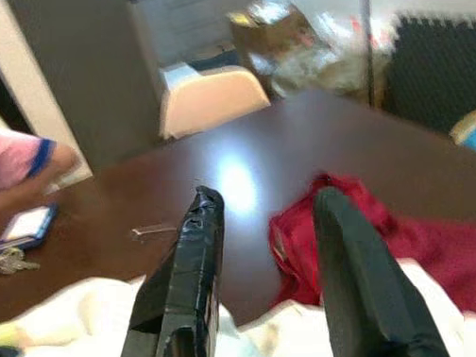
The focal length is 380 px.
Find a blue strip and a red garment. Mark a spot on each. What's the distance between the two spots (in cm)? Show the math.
Blue strip: pixel (46, 145), depth ≈ 74.9 cm
Red garment: pixel (474, 260), depth ≈ 30.2 cm
Offset in the image plane ≈ 56.2 cm
Depth offset = 74.9 − 30.2 = 44.7 cm
Straight-line distance = √(offset in the image plane² + depth offset²) = √(56.2² + 44.7²) = 71.8 cm
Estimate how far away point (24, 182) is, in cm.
73.7
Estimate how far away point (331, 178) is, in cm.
40.5
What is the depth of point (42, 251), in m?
0.507
